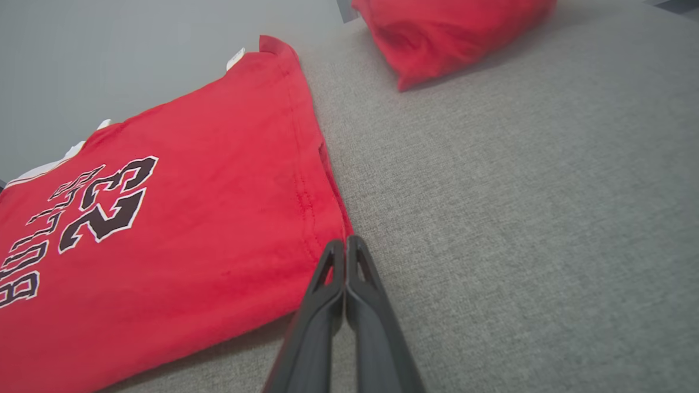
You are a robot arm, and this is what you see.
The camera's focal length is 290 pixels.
[request] Find the depth of the spot at pixel (596,103). Answer in centimeters. Format: JSON
[reply] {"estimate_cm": 15}
[request] Of the spot at pixel (537,226) and the spot at pixel (631,320), which lies nearer to the camera? Format: JSON
[reply] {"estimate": "spot at pixel (631,320)"}
[request] I'd like the distance from the camera to the spot at pixel (536,2). Answer in centimeters. Format: JSON
[reply] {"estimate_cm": 17}
[request] For my depth test, please say which of the spot at pixel (578,286) and the spot at pixel (94,57) is the farther object. Format: JSON
[reply] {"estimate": "spot at pixel (94,57)"}
